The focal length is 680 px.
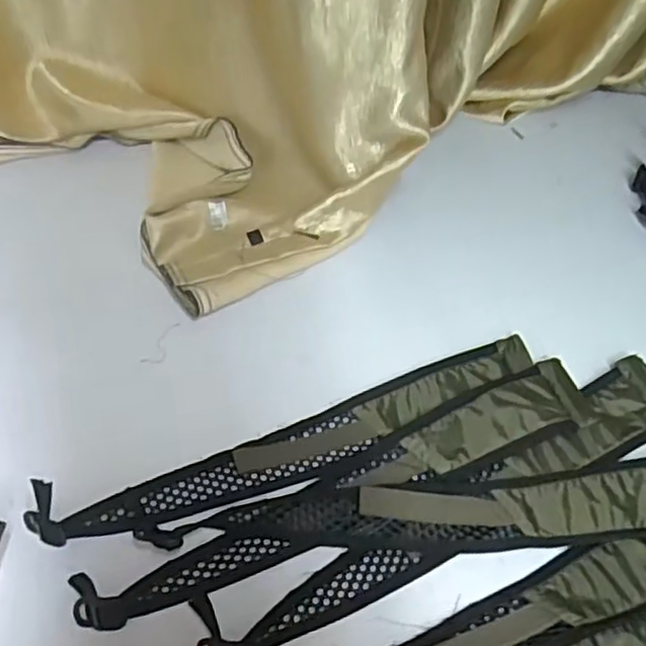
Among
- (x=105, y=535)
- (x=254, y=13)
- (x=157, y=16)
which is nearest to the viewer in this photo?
(x=105, y=535)

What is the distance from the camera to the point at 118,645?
1.570ft

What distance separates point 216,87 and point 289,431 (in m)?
0.474

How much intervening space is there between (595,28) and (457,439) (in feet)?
1.847

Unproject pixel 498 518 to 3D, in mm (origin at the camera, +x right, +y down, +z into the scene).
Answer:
(139, 155, 533)

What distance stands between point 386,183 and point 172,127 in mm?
300

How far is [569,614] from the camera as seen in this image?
0.486m

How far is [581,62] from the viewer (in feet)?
2.774

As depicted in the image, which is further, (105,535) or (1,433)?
(1,433)

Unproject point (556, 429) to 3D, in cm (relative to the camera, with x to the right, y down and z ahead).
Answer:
(20.4, 9.3, 59.1)

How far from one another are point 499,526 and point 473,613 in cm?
7.0

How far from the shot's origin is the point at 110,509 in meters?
0.531

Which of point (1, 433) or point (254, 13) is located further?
point (254, 13)

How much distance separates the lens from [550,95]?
88.7 cm

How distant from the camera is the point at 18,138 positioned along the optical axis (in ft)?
2.726

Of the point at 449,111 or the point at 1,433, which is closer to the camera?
the point at 1,433

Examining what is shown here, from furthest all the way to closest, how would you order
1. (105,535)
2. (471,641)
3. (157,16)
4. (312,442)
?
1. (157,16)
2. (312,442)
3. (105,535)
4. (471,641)

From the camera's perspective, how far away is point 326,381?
626 millimetres

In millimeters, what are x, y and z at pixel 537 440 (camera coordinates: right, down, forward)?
(185, 102, 584)

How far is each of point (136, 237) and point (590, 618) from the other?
1.852 ft

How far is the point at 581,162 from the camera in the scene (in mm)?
889

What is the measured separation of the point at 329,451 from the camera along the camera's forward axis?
1.918 ft

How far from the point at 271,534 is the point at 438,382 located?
20.8 centimetres
